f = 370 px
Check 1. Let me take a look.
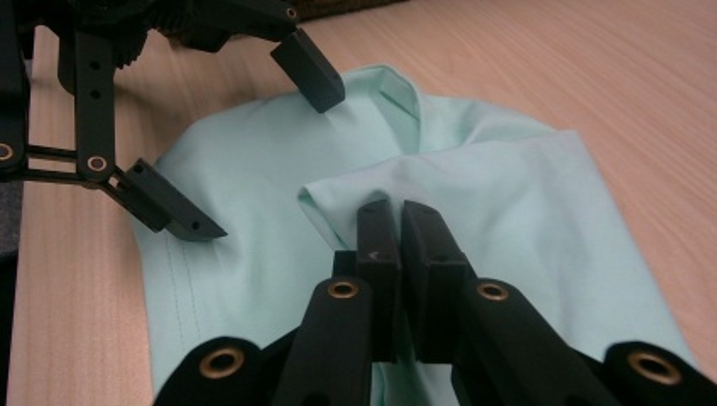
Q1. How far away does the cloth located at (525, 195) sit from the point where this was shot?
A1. Around 151 mm.

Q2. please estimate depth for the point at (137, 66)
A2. Around 227 mm.

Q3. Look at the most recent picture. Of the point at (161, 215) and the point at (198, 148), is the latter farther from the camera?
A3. Yes.

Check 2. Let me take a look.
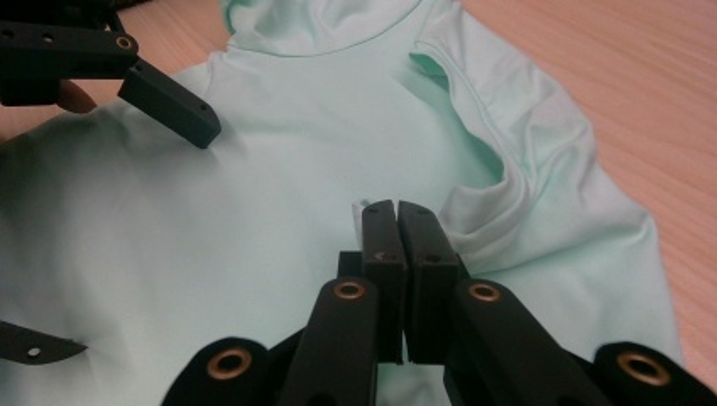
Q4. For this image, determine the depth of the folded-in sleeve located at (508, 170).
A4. Around 137 mm.

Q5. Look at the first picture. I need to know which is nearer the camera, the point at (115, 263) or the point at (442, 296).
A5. The point at (442, 296).

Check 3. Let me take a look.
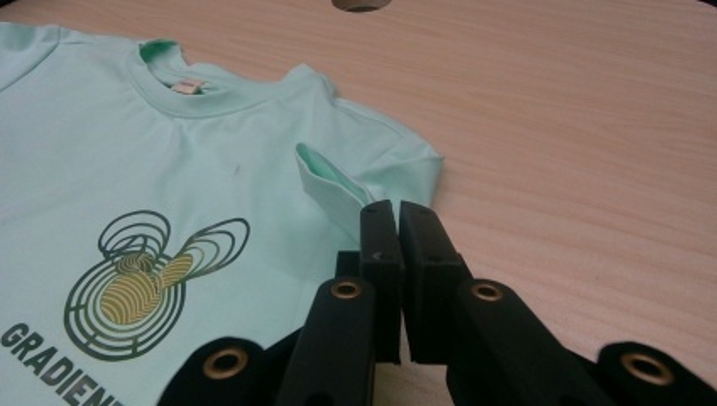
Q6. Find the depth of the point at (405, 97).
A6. Around 216 mm.

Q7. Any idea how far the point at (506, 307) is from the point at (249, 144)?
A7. Around 165 mm.

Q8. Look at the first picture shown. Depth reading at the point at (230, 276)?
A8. Around 145 mm.

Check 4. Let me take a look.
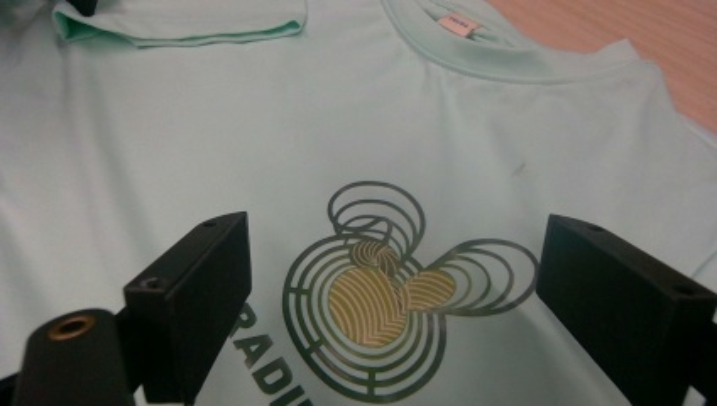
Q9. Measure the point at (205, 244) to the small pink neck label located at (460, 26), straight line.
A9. Around 159 mm.

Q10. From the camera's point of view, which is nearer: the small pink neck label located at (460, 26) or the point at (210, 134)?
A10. The point at (210, 134).

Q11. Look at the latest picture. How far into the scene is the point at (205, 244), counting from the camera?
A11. Around 73 mm.

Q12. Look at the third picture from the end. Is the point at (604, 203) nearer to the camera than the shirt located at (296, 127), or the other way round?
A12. The point at (604, 203).

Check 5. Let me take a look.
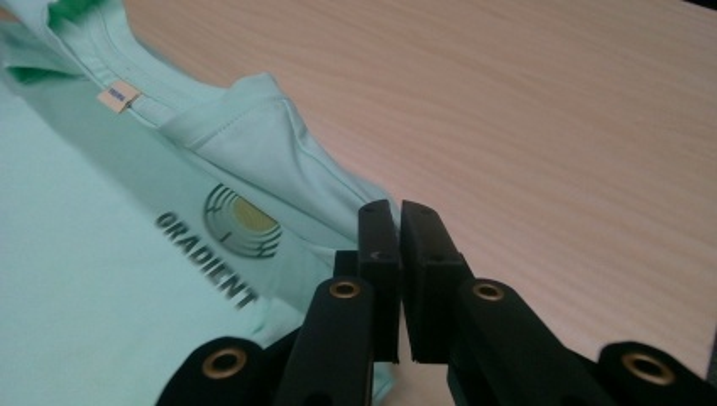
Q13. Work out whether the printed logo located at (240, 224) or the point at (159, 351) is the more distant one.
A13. The printed logo located at (240, 224).

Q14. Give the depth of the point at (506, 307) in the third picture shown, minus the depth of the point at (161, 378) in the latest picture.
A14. -65 mm.

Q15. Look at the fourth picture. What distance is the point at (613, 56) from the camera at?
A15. Around 167 mm.

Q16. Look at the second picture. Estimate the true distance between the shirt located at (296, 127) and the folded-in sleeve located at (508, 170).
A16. Around 98 mm.

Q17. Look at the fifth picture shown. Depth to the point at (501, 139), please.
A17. Around 207 mm.

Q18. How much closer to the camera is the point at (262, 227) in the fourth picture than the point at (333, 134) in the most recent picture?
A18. 84 mm.

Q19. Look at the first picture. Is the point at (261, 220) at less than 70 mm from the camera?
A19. No.

